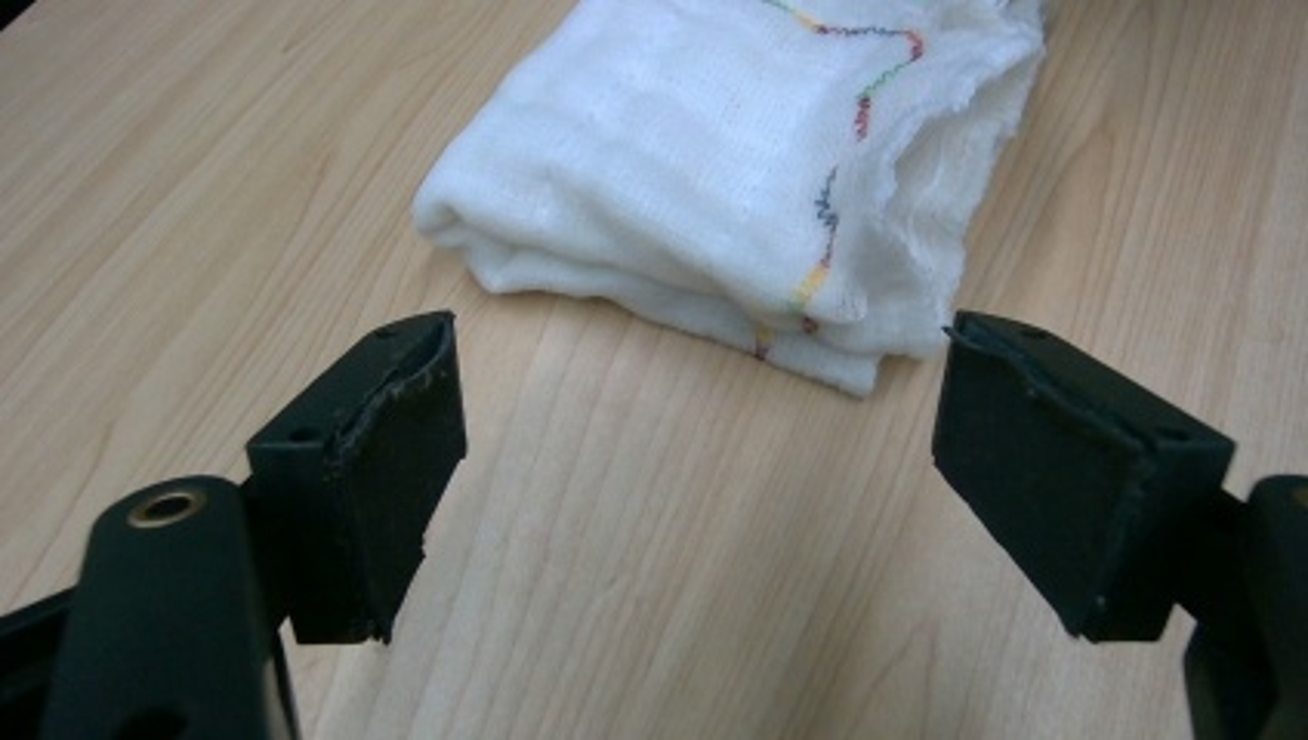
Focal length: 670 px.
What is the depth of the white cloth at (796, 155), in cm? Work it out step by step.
True size ≈ 12.6 cm
Opposite edges: (511, 75), (974, 206)
Size in the image = sqrt((974 - 511)^2 + (206 - 75)^2) = 481 px
Depth = focal length * true size / size in the image = 670 * 12.6 / 481 = 17.6 cm
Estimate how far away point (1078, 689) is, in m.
0.127
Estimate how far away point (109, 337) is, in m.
0.220
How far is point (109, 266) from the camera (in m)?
0.236
